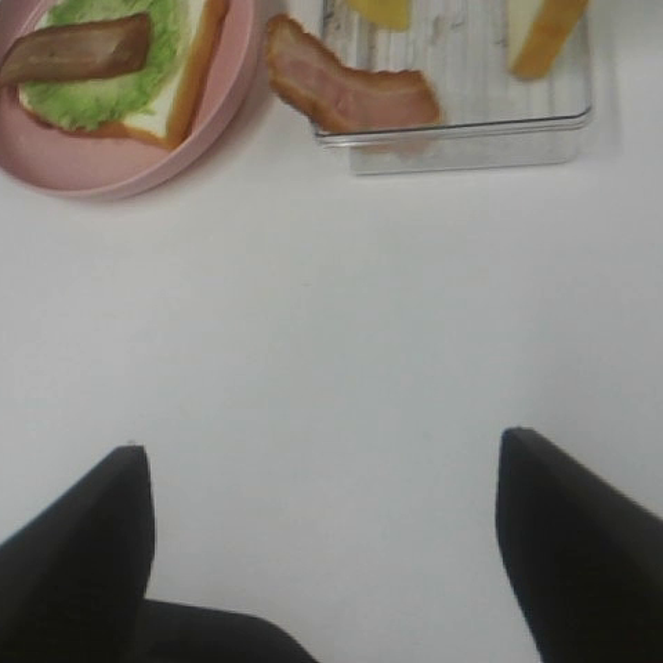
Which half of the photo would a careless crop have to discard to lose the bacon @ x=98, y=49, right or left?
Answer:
left
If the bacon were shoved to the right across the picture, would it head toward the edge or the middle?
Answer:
the middle
